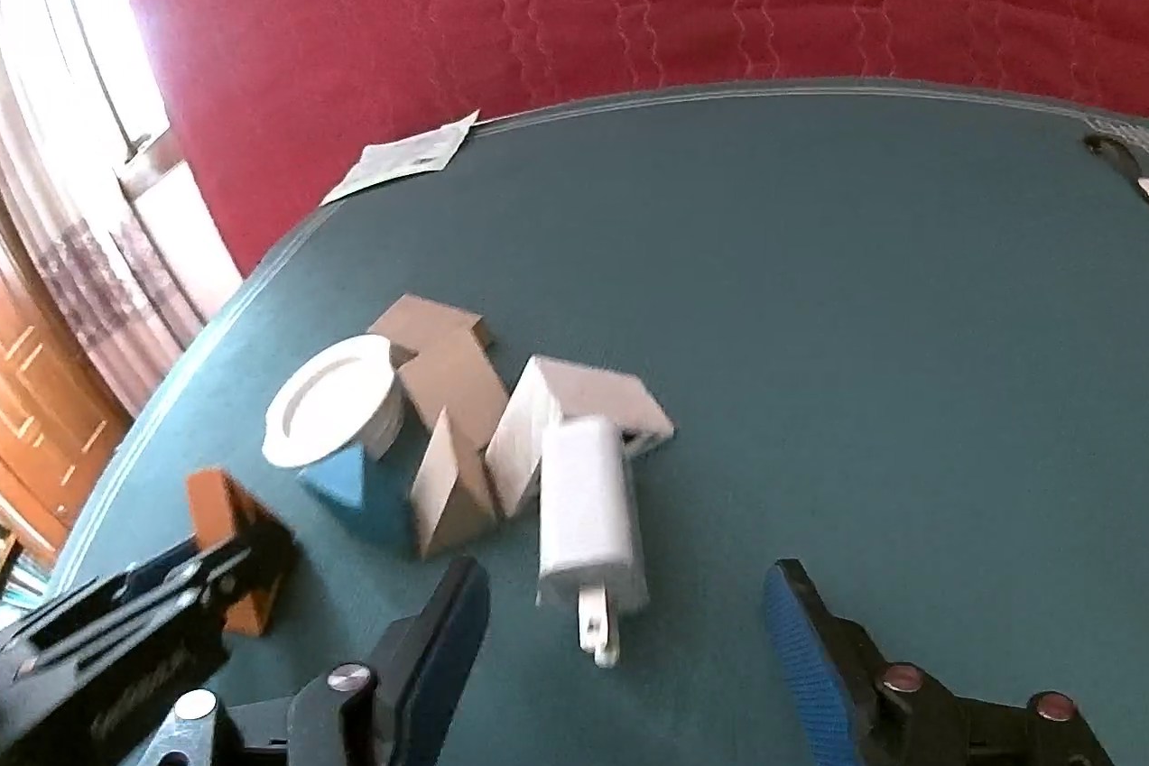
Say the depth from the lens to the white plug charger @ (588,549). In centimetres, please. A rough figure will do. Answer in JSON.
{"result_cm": 12}
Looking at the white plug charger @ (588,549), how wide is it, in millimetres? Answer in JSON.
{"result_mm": 23}
